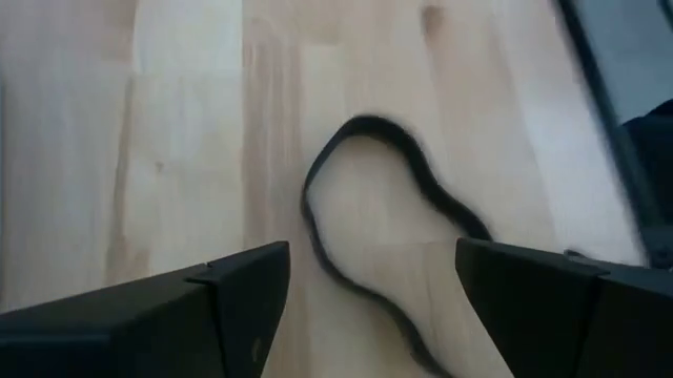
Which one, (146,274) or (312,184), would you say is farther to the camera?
(312,184)

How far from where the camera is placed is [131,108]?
0.447ft

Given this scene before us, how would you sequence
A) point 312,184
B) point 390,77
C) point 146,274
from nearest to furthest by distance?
1. point 146,274
2. point 312,184
3. point 390,77

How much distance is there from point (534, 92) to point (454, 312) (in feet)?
0.403

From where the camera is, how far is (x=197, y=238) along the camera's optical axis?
0.126 metres

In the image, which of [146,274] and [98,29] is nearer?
[146,274]

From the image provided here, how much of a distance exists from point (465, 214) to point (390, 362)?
67 mm

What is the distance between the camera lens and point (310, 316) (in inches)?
4.89

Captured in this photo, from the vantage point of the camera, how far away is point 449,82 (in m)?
0.169

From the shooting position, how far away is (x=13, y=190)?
12.0cm

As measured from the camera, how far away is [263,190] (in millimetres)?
136

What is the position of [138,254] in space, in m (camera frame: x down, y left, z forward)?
(0.022, 0.072, 0.120)

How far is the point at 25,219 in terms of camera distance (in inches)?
4.62

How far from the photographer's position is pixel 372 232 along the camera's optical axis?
13.8 cm

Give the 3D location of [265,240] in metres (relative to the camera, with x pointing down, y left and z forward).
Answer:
(0.019, 0.028, 0.130)

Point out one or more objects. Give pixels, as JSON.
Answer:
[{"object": "black rubber band", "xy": [309, 211]}]

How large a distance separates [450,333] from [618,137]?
0.467 feet

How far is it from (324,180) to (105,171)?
8.3cm
